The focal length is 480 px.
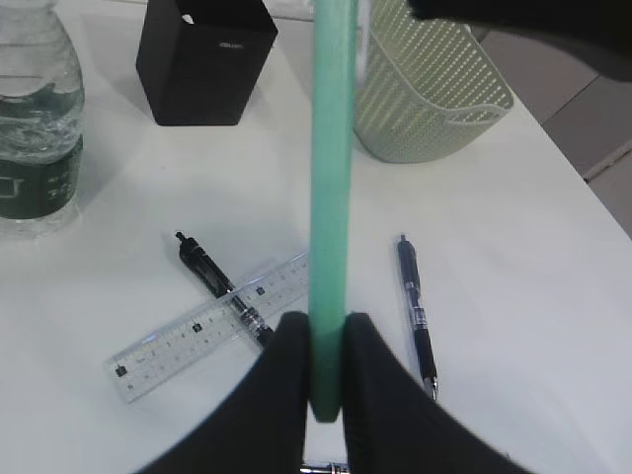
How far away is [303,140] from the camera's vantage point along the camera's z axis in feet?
1.530

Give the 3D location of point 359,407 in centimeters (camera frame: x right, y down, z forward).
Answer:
(0.8, 3.4, 8.8)

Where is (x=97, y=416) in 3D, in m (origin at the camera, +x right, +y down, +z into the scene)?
(-0.119, 0.106, 0.266)

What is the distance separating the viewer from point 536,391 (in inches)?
16.27

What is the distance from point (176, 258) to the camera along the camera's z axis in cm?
33.8

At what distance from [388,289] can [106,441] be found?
0.233m

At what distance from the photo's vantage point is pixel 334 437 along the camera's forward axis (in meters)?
0.316

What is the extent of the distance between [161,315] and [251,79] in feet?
0.650

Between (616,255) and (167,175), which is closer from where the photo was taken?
(167,175)

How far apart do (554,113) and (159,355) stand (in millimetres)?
2032

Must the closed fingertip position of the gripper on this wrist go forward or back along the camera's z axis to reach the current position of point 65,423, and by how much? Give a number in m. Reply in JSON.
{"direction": "forward", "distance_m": 0.138}

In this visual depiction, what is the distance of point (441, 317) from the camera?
1.360ft

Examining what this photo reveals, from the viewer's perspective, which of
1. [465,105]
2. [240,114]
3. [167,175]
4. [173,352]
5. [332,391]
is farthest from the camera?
[465,105]

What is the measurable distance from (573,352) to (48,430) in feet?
1.420

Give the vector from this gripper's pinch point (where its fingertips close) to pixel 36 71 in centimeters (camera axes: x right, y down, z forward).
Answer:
(-12.6, -9.8, 9.5)

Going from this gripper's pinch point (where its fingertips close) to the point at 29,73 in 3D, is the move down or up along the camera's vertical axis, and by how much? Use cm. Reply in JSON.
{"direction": "up", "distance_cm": 9.6}

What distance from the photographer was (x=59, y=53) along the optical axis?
221 mm

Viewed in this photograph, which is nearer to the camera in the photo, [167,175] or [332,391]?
[332,391]

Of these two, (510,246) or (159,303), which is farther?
(510,246)

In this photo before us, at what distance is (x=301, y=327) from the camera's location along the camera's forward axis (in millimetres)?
108

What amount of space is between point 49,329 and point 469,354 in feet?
1.016

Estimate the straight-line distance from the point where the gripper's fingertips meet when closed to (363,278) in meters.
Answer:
0.284

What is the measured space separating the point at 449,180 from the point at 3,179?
0.417 m

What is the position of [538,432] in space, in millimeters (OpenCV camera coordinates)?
(177, 168, 390)

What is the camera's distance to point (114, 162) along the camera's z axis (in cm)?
36.1

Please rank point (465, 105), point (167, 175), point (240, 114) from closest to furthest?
point (167, 175)
point (240, 114)
point (465, 105)

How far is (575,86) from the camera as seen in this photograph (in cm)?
187.5
